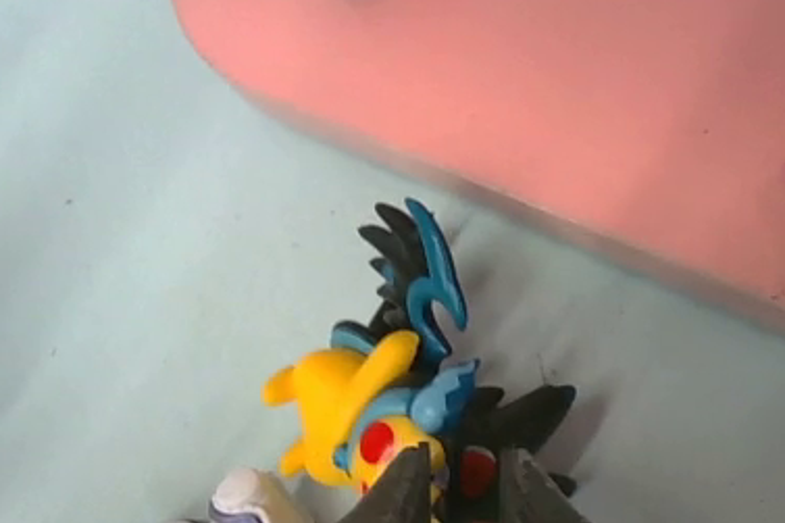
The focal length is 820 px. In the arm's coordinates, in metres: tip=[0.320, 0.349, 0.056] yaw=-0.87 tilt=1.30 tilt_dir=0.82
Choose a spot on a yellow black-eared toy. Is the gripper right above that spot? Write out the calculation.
Yellow black-eared toy: pixel (373, 394)
Spot straight below the gripper: (475, 474)
Error right in the image ≈ -0.019 m
Error up in the image ≈ 0.016 m
Image right, in the arm's axes = (cos(yaw), sin(yaw)) = (cos(-0.87), sin(-0.87)) = (0.645, -0.764)
Image up, in the arm's axes = (-sin(yaw), cos(yaw)) = (0.764, 0.645)
Move = error right × image right + error up × image up = -0.019 × (0.645, -0.764) + 0.016 × (0.764, 0.645) = (0.000, 0.025) m
Target = tip + move = (0.320, 0.349) + (0.000, 0.025) = (0.320, 0.374) m
Distance to move = √(0.000² + 0.025²) = 0.025 m
Lined up (within 0.02 m)? 0.025 ≥ 0.02, so no
